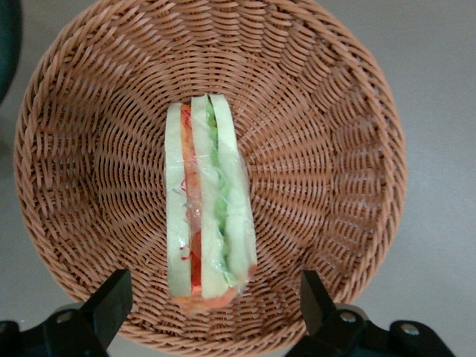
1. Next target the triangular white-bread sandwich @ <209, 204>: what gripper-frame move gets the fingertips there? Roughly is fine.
left 0.01m, up 0.04m, forward 0.01m
